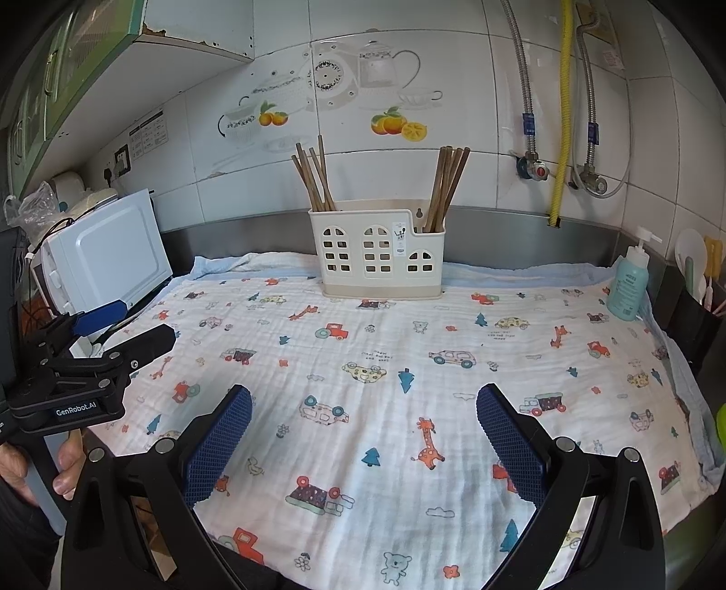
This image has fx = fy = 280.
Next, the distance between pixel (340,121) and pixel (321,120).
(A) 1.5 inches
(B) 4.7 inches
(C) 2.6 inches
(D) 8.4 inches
A
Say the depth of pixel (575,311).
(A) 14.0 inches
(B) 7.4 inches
A
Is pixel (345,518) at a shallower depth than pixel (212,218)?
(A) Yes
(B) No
A
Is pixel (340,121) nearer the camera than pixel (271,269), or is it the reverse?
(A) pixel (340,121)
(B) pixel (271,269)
A
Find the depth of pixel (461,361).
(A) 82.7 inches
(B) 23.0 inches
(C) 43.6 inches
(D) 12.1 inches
D
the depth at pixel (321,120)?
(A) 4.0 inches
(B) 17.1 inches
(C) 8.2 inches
B
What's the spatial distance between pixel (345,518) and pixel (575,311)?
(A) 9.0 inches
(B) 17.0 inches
B
